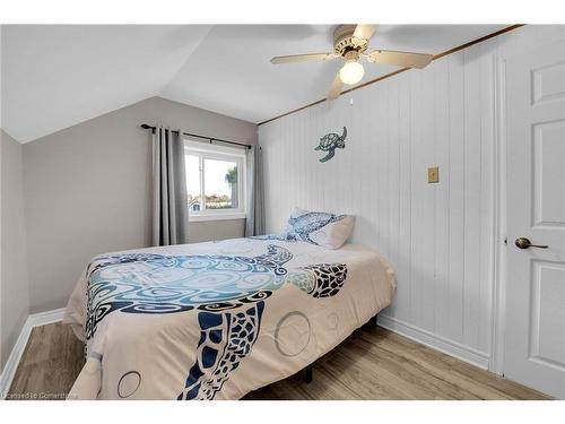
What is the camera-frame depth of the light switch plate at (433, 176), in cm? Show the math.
Opposite edges: (433, 166), (433, 183)
Physical span across the line of sight: about 13.8 cm
Span in pixels = 183 - 166 = 17 px
Focal length: about 240 px
Depth = focal length * physical span / span in pixels = 240 * 13.8 / 17 = 194.8 cm
